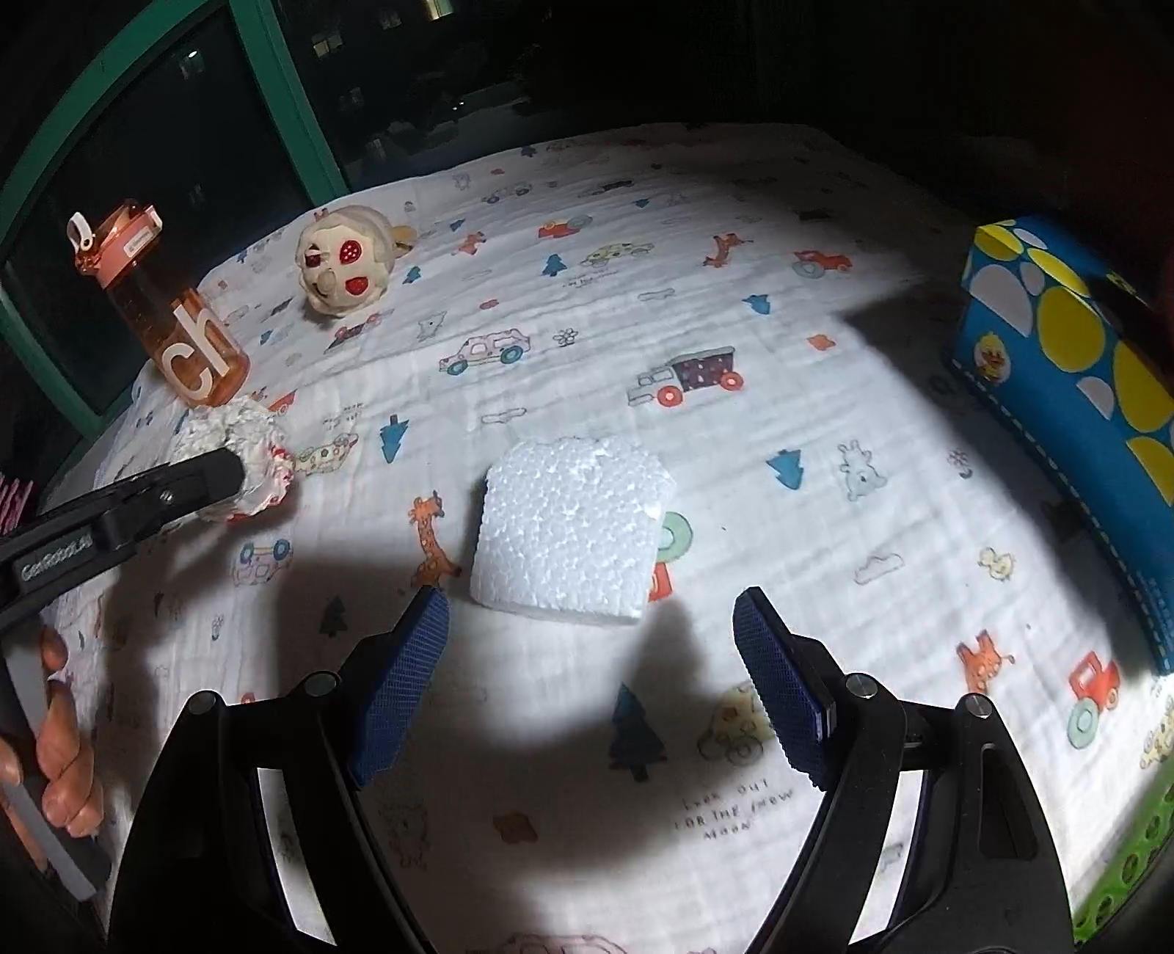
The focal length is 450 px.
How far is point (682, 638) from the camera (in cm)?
14.0
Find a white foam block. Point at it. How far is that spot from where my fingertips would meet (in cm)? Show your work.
Where the fingertips would meet: pixel (594, 598), depth ≈ 12.9 cm
White foam block: pixel (571, 522), depth ≈ 14.4 cm
Ahead = object depth - fingertip depth = 14.4 - 12.9 = 1.5 cm
Right of the fingertips ≈ -0.7 cm
Down from the fingertips ≈ -2.1 cm
Straight-line distance = √(ahead² + right² + down²) = √(1.5² + (-0.7)² + (-2.1)²) = 2.7 cm
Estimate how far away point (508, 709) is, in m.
0.136
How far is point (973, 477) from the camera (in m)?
0.143
